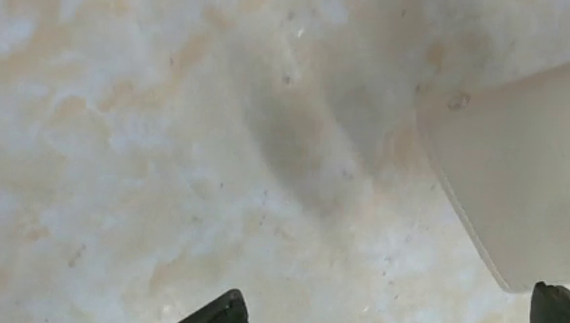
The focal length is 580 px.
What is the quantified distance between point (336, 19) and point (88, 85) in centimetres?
10.3

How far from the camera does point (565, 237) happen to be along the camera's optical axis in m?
0.171

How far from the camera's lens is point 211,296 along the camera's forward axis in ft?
0.816

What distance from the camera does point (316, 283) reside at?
0.264 metres

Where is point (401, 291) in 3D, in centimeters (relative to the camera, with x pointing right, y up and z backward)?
(5.7, -6.4, -27.9)

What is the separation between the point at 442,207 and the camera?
28.4 centimetres

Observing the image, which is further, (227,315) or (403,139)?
(403,139)

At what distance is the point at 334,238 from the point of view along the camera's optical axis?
265mm

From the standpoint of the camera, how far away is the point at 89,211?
232 millimetres

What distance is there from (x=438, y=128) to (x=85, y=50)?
0.427 feet

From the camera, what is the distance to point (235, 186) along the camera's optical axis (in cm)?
24.9

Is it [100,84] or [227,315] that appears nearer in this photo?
[227,315]

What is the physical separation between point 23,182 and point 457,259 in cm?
19.5

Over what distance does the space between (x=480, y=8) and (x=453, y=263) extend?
5.04 inches

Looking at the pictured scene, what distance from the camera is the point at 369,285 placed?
10.73 inches

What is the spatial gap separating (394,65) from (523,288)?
12.5cm

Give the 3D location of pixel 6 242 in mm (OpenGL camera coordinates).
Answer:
(-97, -30, -224)

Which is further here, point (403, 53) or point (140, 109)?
point (403, 53)

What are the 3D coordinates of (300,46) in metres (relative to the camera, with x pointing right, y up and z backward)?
(0.008, 0.048, -0.254)

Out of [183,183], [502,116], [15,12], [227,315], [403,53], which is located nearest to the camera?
[227,315]

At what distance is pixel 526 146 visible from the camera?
16.7 cm

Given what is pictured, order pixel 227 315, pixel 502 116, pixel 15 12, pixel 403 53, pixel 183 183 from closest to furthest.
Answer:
pixel 227 315 → pixel 502 116 → pixel 15 12 → pixel 183 183 → pixel 403 53

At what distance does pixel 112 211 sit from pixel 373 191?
111 millimetres
